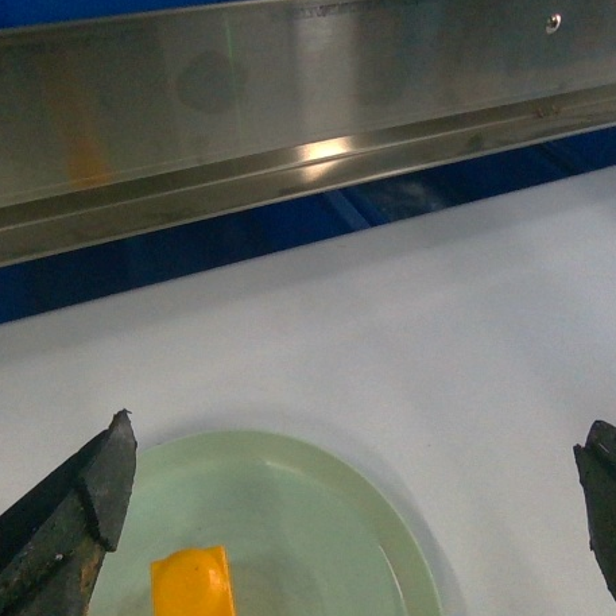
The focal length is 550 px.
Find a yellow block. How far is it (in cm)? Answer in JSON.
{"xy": [193, 592], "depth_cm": 19.1}
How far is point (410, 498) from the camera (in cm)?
28.0
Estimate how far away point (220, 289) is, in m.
0.356
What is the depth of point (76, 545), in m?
0.081
